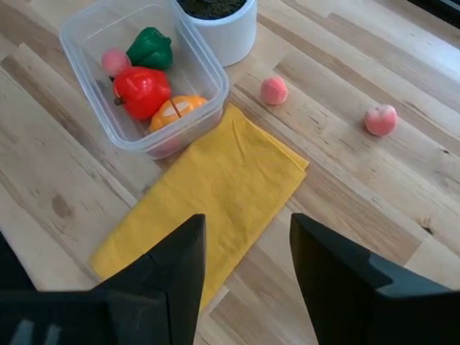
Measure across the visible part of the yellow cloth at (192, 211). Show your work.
Real size ≈ 11.9 cm
Endpoints: (156, 183), (245, 251)
Apparent size = sqrt((245 - 156)^2 + (251 - 183)^2) = 112 px
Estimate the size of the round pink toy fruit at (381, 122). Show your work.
Real size ≈ 3.1 cm
Endpoints: (378, 107), (384, 135)
Apparent size = sqrt((384 - 378)^2 + (135 - 107)^2) = 29 px
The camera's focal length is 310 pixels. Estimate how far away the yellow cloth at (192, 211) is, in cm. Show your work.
Depth = focal length * real size / apparent size = 310 * 11.9 / 112 = 32.9 cm
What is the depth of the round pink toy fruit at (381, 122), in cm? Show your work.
Depth = focal length * real size / apparent size = 310 * 3.1 / 29 = 33.1 cm
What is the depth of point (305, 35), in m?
0.39
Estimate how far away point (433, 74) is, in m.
0.36
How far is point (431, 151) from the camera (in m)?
0.34
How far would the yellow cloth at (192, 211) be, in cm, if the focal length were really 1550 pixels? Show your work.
Depth = focal length * real size / apparent size = 1550 * 11.9 / 112 = 164.7 cm
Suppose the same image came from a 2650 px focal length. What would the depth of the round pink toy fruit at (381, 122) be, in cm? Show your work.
Depth = focal length * real size / apparent size = 2650 * 3.1 / 29 = 283.3 cm
